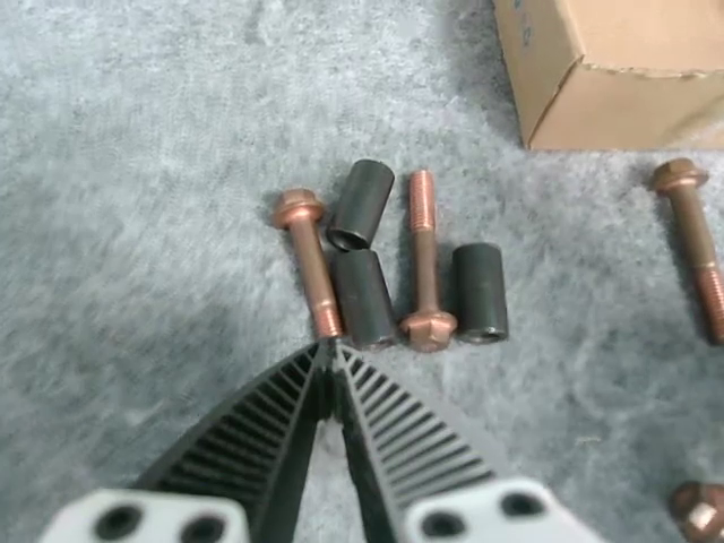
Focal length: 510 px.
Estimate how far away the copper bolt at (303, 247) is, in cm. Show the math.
True span ≈ 5.5 cm
Endpoints: (295, 189), (317, 333)
Span in the image = sqrt((317 - 295)^2 + (333 - 189)^2) = 146 px
Distance = focal length * true span / span in the image = 510 * 5.5 / 146 = 19.2 cm
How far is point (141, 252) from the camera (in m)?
0.193
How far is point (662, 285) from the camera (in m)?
0.196
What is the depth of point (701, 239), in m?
0.196
